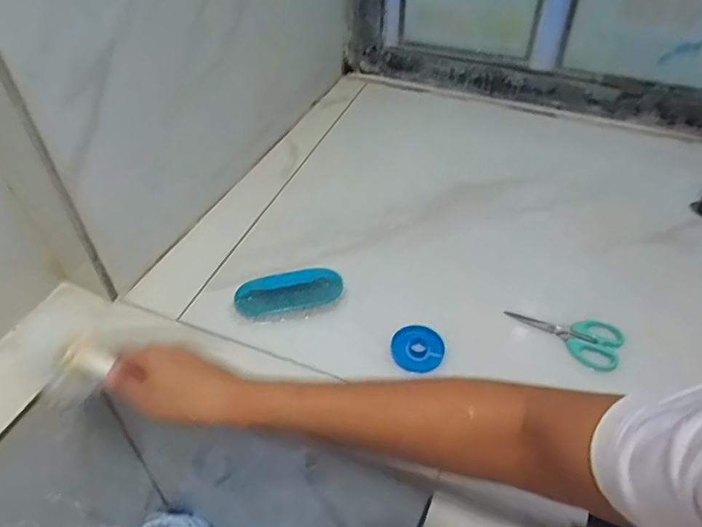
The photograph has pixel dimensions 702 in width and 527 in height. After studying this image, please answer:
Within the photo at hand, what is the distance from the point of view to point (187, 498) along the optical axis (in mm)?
827

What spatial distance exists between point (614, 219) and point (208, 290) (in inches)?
20.94

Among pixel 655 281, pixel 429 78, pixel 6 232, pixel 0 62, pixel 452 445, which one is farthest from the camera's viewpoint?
pixel 429 78

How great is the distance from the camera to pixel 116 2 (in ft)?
1.915

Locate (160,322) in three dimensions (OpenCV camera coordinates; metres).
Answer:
(-0.214, 0.066, 0.613)

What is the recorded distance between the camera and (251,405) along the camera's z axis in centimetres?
39.3

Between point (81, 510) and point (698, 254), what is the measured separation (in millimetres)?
854

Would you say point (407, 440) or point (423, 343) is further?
point (423, 343)

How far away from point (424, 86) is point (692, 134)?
44.6 cm

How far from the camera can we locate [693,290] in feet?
2.209

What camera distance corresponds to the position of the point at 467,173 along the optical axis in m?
1.015

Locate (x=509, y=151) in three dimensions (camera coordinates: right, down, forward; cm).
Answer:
(28.3, -20.1, 97.4)

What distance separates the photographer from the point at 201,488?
2.757ft

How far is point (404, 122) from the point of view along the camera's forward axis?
3.292ft

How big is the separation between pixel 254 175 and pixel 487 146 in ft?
1.394

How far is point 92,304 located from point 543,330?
1.689 feet

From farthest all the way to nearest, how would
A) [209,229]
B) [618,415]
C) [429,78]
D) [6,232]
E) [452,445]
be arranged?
[429,78] > [209,229] > [6,232] > [452,445] > [618,415]

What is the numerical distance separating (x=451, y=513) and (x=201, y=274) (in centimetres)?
56.4

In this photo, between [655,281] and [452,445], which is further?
[655,281]

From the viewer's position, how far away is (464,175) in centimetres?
101.6

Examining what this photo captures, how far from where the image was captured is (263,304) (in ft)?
2.002

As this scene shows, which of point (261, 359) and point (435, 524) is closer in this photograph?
point (435, 524)

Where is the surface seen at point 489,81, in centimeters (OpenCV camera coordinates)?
(23.5, -30.7, 92.2)
